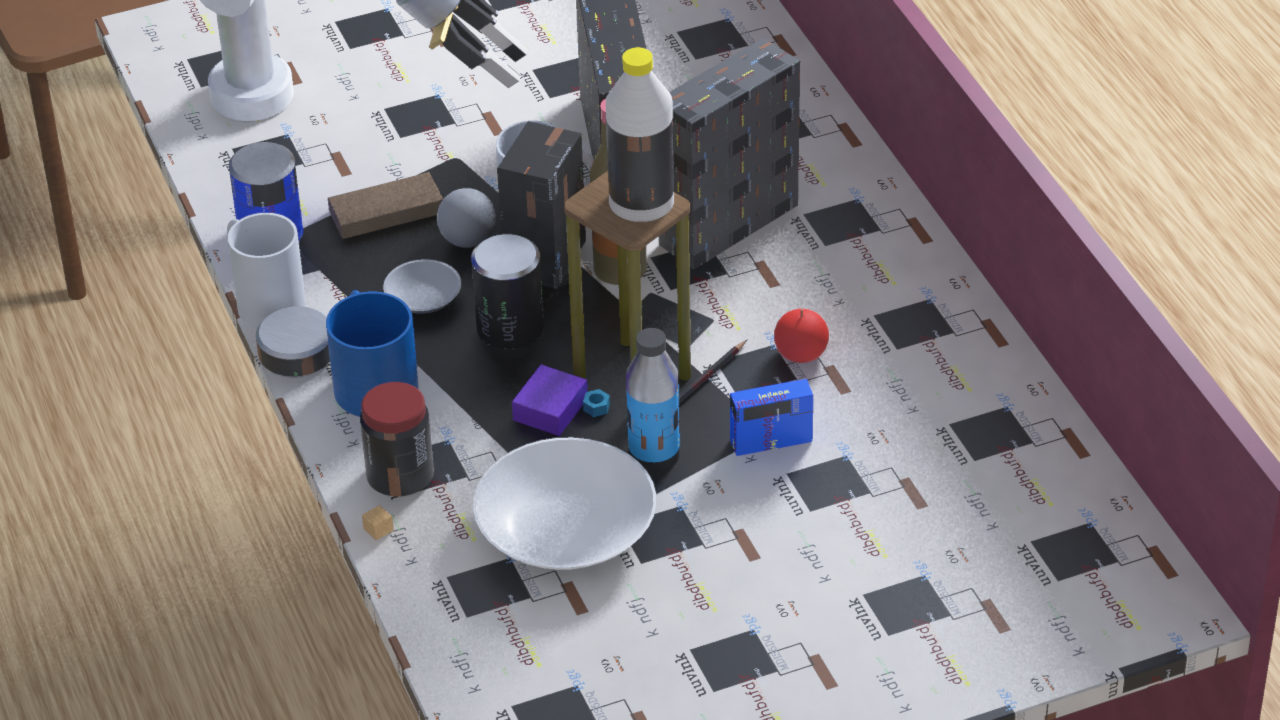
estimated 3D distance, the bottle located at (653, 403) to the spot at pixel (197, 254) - 1.81 metres
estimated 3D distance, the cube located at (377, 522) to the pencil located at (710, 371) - 0.42 metres
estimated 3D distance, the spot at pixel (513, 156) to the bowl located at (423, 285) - 0.19 metres
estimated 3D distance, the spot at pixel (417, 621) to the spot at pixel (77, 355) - 1.72 metres
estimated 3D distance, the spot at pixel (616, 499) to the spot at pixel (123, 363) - 1.64 metres
